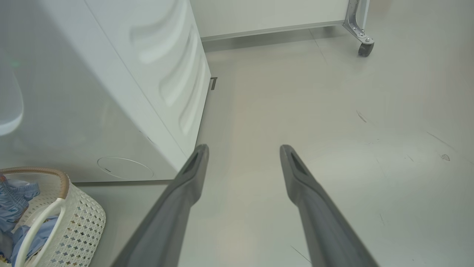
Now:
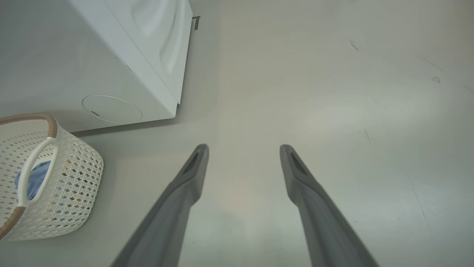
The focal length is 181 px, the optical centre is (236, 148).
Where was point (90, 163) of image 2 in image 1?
[93, 222]
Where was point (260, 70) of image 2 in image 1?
[270, 134]
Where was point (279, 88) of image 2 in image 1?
hidden
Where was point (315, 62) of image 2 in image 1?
[324, 131]
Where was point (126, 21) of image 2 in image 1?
[153, 96]
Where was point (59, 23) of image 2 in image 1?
[91, 102]
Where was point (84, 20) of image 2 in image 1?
[115, 102]
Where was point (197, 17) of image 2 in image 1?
[214, 78]
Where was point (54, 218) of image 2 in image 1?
out of view
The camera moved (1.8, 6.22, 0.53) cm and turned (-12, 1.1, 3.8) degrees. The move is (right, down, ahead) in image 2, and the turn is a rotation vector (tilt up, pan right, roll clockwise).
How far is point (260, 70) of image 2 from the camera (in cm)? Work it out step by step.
Same point in image 1: (270, 134)
Lens distortion: small
Corrected for the turn = (270, 134) rotated by (12, -1.1, -3.8) degrees = (265, 93)
Parallax in y = 93 - 70 = 23 px
Pixels from centre = 93 - 148 = -55 px
Depth = (focal length * move down - pixels from centre * move ahead) / parallax = (181 * 6.22 - (-55) * 0.53) / 23 = (1125.82 - (-29.15)) / 23 = 1154.97 / 23 = 50.2 cm
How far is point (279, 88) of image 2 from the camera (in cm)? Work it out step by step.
Same point in image 1: hidden, so can't triangulate
Depth by eye: about 46.6 cm
